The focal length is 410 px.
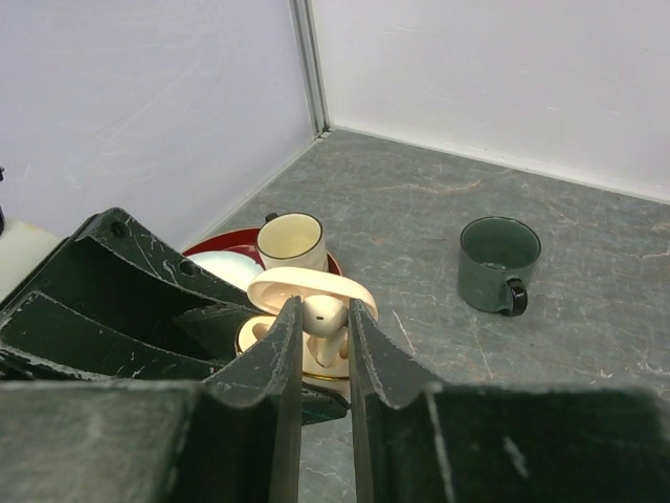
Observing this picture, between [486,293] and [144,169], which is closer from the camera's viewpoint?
[486,293]

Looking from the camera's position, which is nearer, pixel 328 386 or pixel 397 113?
pixel 328 386

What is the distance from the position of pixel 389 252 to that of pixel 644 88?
1.368 ft

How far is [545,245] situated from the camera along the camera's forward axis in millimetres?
579

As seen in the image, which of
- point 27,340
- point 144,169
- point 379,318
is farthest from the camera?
point 144,169

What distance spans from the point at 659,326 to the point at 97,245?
0.57m

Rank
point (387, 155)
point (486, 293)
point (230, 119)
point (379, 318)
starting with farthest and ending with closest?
point (387, 155) → point (230, 119) → point (379, 318) → point (486, 293)

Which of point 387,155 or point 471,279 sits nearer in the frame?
point 471,279

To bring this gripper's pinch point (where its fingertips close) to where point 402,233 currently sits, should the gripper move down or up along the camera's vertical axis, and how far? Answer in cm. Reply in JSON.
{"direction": "up", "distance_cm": 5.0}

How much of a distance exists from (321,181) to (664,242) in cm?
53.1

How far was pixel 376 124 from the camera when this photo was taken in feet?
2.85

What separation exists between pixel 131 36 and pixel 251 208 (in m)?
0.31

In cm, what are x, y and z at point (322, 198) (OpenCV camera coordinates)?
(-1.8, -9.5, 72.7)

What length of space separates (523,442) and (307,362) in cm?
12.9

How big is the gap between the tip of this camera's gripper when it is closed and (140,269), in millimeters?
82

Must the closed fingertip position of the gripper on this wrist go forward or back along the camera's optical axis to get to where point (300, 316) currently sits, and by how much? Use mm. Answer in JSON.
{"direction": "back", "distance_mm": 23}

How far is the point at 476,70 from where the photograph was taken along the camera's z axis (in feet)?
2.22

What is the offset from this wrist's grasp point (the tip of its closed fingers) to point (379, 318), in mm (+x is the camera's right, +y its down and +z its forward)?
(62, 64, 382)

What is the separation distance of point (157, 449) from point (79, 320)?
137 millimetres

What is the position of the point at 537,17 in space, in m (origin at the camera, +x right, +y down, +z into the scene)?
(0.293, -0.337, 0.580)

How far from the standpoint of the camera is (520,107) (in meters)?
0.67

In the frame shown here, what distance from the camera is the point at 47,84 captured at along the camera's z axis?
1.641 ft

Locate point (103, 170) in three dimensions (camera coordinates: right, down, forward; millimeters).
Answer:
(-334, -119, 591)

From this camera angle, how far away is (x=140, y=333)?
0.18m

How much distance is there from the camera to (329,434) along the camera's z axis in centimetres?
43.4

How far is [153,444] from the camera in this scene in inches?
1.22

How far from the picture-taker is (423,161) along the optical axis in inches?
30.10
